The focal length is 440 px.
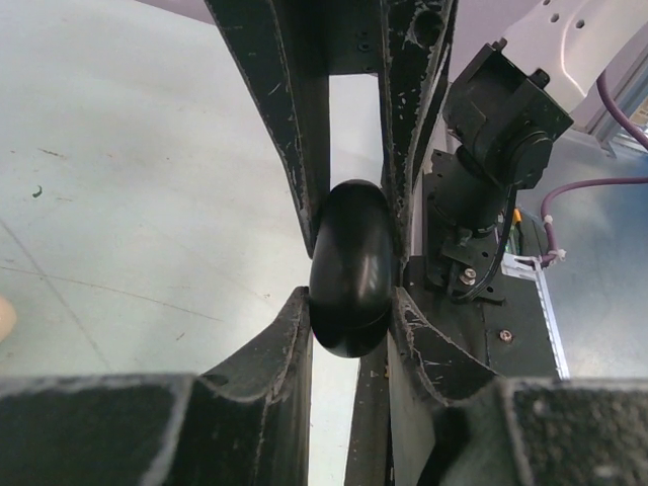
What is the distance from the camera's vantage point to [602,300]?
0.381 meters

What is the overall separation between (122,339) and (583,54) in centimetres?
34.5

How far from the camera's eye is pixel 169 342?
274 millimetres

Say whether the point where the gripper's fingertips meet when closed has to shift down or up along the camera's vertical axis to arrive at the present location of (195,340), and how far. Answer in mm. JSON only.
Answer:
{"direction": "down", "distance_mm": 43}

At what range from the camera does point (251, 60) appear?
0.125m

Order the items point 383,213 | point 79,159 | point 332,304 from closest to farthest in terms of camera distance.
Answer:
point 332,304
point 383,213
point 79,159

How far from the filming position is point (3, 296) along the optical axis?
27.4 cm

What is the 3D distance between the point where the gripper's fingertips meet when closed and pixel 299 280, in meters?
0.182

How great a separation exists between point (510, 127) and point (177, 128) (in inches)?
11.67

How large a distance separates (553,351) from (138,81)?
465mm

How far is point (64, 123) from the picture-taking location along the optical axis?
39.1 centimetres

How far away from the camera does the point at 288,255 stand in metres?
0.342

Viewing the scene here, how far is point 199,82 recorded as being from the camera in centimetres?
48.5

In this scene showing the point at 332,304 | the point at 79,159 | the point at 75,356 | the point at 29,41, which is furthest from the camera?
the point at 29,41

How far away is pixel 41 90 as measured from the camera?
1.360ft

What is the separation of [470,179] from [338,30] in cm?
23.5

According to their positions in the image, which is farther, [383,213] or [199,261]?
[199,261]

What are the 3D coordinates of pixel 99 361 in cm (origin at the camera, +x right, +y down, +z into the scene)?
(-12.6, 6.8, 25.8)

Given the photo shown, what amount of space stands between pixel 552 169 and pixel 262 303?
1.384 ft

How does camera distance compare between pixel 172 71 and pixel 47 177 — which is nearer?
pixel 47 177

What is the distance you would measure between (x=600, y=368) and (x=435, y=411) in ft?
1.106

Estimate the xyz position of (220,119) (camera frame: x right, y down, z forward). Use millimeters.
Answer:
(-102, -123, 445)

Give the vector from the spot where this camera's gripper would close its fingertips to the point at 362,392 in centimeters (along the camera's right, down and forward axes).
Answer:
(1.5, 8.0, 13.5)

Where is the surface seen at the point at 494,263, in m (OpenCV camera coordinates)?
(0.146, 0.018, 0.359)

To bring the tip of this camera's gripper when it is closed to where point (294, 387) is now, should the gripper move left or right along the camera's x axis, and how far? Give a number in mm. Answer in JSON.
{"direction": "left", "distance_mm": 18}

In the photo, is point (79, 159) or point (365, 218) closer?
point (365, 218)

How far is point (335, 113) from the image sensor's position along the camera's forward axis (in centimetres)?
50.5
